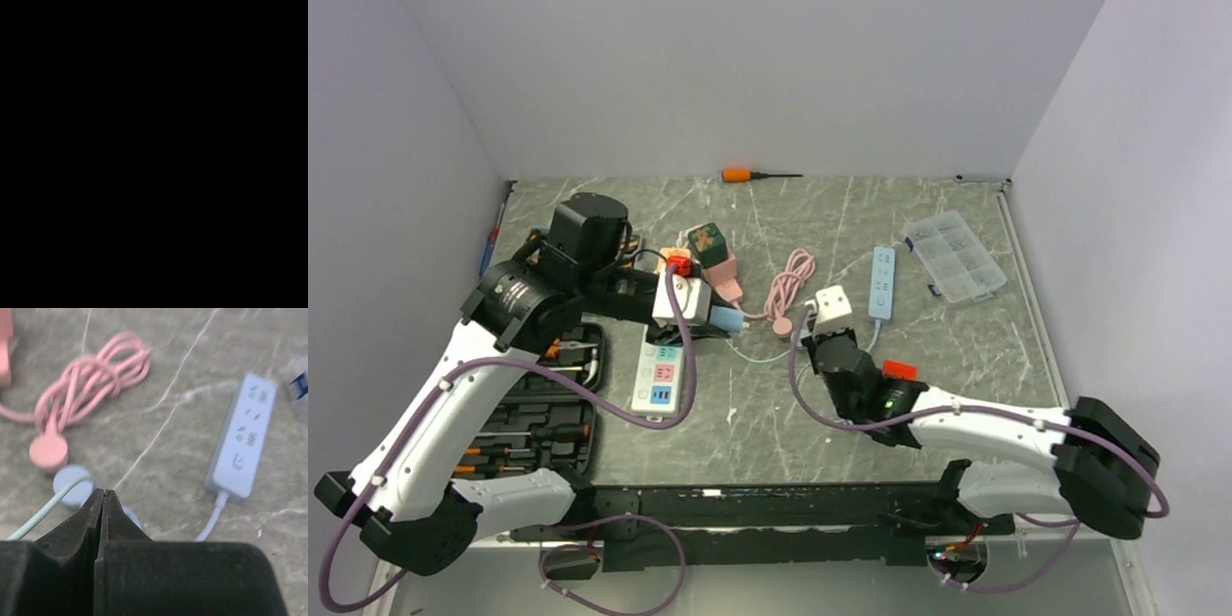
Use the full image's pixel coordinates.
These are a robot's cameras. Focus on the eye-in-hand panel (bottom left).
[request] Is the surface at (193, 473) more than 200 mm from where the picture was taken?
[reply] yes
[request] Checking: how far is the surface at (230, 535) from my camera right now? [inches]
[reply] I'd say 12.3 in.
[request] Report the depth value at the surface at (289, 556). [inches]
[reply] It's roughly 12.8 in from the lens.
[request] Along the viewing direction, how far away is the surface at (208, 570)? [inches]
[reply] It's 1.3 in away.
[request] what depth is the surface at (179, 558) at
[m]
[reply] Around 0.033 m.
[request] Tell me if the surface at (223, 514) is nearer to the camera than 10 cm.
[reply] no
